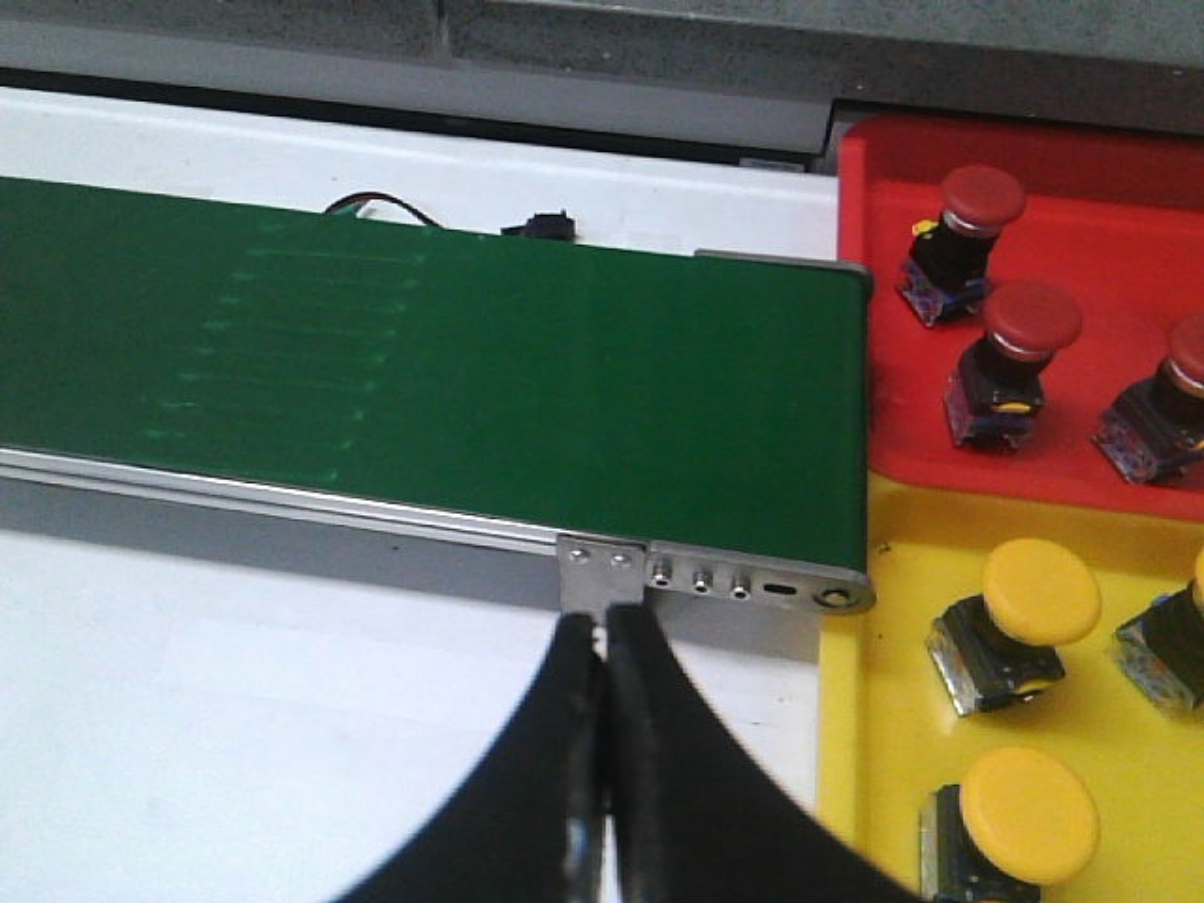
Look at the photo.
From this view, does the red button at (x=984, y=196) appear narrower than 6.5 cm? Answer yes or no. Yes
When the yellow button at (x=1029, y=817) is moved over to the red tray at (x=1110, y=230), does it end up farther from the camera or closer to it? farther
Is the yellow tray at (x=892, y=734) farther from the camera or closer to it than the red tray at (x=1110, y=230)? closer
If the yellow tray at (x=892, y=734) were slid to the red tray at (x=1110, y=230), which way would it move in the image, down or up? up
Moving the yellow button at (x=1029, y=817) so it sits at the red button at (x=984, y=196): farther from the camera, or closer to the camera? farther
